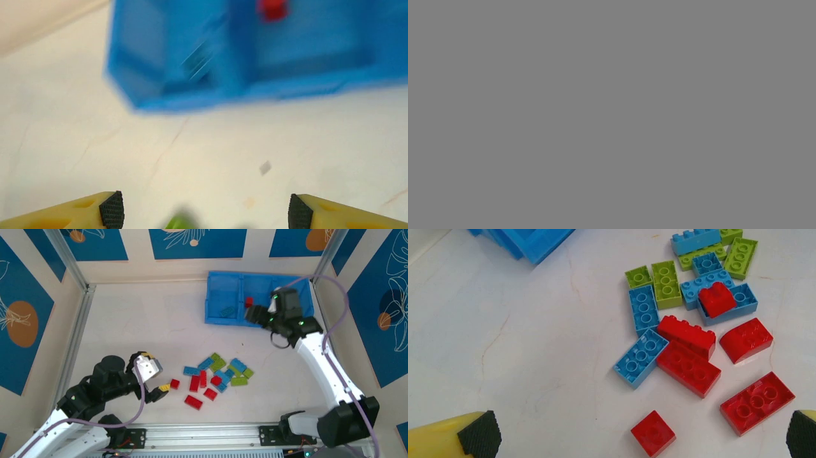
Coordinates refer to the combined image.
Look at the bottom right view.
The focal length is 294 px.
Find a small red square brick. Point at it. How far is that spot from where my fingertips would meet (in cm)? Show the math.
Where the fingertips would meet: at (641, 425), depth ≈ 9.4 cm
Small red square brick: at (653, 433), depth ≈ 28.2 cm
Ahead = object depth - fingertip depth = 28.2 - 9.4 = 18.8 cm
Right of the fingertips ≈ 1.5 cm
Down from the fingertips ≈ 7.8 cm
Total distance = sqrt(ahead^2 + right^2 + down^2) = sqrt(18.8^2 + 1.5^2 + 7.8^2) = 20.4 cm
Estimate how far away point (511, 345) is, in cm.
39.9
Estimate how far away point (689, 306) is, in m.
0.37
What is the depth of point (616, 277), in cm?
42.7
